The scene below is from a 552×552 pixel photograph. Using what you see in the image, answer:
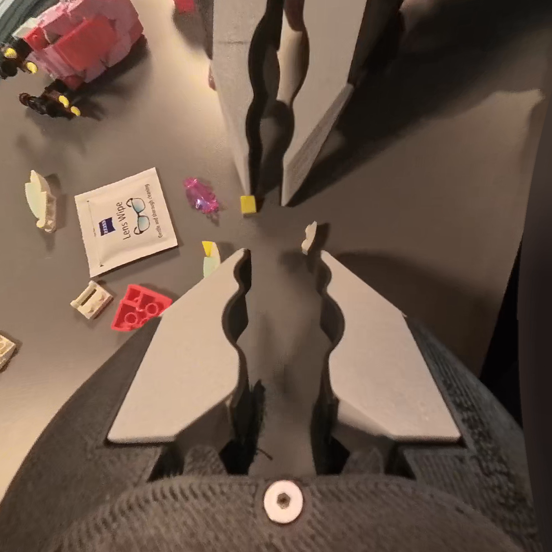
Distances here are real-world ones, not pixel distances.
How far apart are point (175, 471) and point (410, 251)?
0.480 ft

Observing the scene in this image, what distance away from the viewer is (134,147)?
0.662ft

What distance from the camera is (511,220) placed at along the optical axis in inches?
6.46

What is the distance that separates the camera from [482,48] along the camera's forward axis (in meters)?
0.20

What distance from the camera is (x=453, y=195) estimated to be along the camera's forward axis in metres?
0.17

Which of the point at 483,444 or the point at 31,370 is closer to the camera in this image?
the point at 483,444

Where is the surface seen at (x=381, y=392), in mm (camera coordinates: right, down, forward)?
(24, 27, 71)

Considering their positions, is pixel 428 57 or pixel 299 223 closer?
pixel 299 223

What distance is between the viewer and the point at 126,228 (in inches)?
7.19

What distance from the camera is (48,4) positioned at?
0.24 m

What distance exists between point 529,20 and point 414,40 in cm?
7.3

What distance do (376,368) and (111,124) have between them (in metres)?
0.22

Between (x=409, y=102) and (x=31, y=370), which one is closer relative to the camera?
(x=31, y=370)

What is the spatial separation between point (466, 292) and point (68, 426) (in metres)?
0.17

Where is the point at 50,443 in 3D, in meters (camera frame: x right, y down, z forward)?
(-0.044, 0.033, 0.062)

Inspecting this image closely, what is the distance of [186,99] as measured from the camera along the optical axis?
208 millimetres

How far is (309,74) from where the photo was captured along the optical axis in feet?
0.46
